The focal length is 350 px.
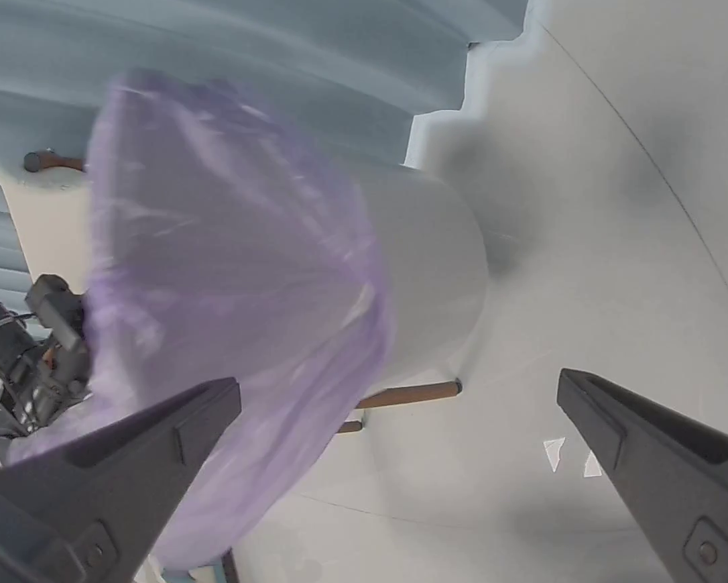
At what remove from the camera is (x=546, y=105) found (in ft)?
1.423

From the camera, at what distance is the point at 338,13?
0.384m

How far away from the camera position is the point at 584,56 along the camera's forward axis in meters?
0.367

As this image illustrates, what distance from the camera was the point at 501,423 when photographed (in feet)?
1.772

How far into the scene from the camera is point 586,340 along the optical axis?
40.9 cm

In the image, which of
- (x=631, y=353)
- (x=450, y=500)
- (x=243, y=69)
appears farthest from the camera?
(x=450, y=500)

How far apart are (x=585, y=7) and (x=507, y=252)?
409 mm

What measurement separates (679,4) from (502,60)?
308mm

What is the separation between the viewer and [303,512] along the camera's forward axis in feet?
4.181

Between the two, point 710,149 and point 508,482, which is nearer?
point 710,149

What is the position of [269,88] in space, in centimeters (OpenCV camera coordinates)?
(-17.0, -33.6, 52.1)

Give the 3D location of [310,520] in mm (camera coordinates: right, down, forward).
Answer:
(-210, 856, 1222)

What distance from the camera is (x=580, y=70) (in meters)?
0.376

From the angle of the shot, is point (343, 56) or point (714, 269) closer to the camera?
point (714, 269)

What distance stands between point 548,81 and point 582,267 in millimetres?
291

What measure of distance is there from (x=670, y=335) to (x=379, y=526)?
820 mm

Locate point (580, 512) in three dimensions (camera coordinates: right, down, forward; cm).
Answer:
(28.6, 32.7, 40.8)

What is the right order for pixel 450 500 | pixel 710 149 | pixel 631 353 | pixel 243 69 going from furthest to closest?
pixel 450 500 → pixel 243 69 → pixel 631 353 → pixel 710 149

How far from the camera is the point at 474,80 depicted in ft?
1.779

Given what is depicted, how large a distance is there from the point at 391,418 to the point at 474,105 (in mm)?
709

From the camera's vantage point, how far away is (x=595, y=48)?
35.0 cm

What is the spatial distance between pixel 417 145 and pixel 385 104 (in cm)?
12.1
